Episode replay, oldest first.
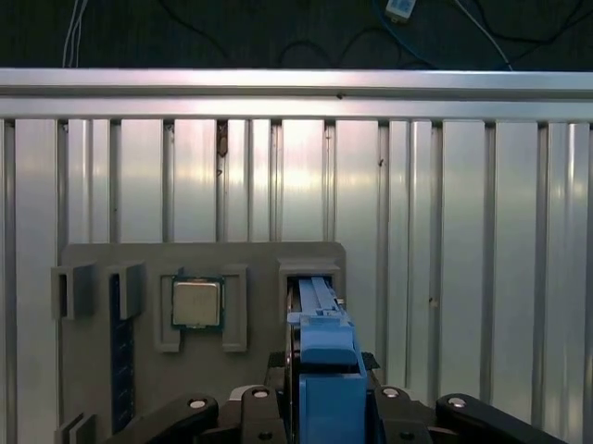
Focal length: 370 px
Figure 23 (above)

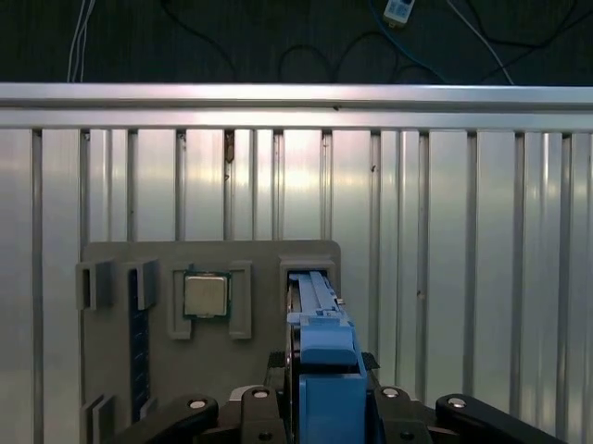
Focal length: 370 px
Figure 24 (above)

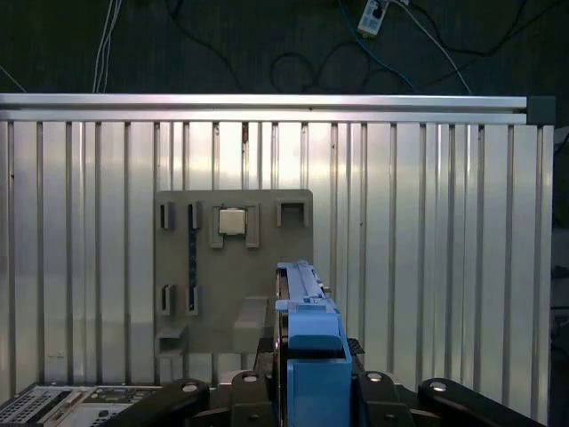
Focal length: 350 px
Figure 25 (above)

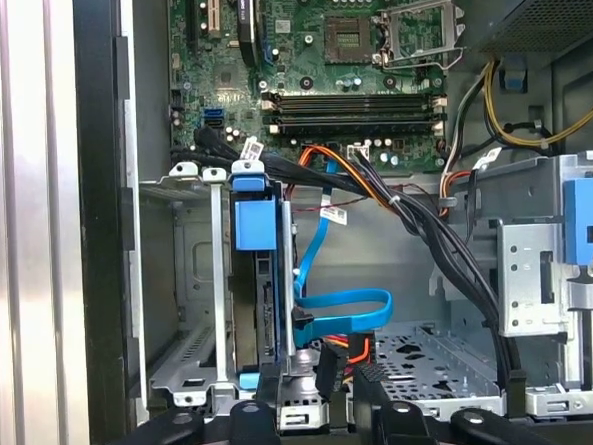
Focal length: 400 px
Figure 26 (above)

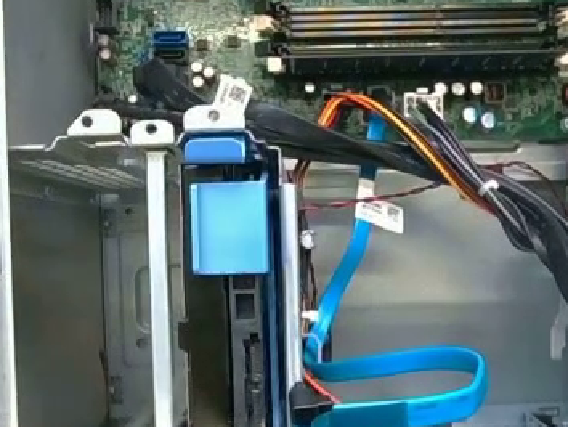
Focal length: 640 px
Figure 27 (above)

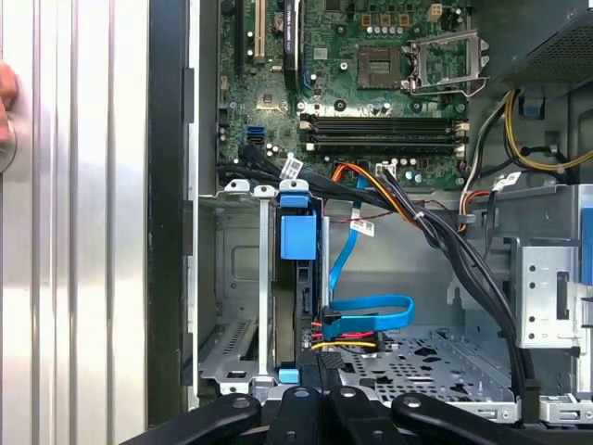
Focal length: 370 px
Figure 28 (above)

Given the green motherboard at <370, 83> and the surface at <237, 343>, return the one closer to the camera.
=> surface at <237, 343>
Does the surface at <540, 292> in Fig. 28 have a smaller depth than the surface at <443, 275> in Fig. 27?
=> yes
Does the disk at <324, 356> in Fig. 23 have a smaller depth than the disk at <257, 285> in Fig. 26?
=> yes
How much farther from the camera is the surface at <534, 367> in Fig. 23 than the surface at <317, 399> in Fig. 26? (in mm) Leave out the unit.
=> 67
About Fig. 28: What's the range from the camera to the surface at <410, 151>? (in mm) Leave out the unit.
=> 351
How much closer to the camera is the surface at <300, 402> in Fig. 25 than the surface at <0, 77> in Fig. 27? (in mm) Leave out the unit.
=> 64
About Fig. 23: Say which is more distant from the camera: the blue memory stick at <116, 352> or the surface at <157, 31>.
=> surface at <157, 31>
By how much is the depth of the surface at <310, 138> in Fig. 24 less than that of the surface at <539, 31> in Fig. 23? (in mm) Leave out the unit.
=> 809
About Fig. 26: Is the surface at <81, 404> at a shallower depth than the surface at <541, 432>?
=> no
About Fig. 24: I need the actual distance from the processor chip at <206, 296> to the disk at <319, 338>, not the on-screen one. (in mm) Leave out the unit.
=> 175
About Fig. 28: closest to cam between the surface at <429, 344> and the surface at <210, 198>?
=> surface at <210, 198>
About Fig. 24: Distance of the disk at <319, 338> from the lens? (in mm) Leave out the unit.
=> 125
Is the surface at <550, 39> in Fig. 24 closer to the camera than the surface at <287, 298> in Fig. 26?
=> no
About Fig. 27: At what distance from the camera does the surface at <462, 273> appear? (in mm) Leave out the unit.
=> 339
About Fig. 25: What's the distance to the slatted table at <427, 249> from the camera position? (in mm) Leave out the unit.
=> 477
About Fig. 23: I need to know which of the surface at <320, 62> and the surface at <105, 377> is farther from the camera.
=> surface at <320, 62>
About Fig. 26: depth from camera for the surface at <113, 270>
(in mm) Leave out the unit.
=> 193
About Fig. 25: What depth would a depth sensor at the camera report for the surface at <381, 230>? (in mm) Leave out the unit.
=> 478
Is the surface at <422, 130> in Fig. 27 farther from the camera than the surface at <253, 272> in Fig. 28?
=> no
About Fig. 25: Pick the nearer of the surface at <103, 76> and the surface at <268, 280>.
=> surface at <268, 280>
